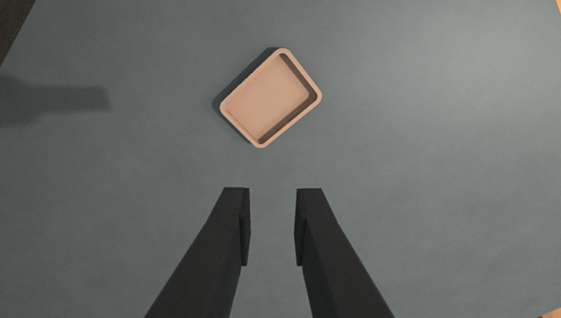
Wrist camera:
Quick one: in the hand's frame, is pixel column 275, row 256 up or down from the tool line, and how far, in cm?
Answer:
25.7 cm down
Estimate how far the tray at column 271, row 99 sits to the left or right of the gripper tips. Use cm.
Answer:
0.3 cm left
Please say if pixel column 251, row 171 is on the left or right of the tool.
Answer:
Left
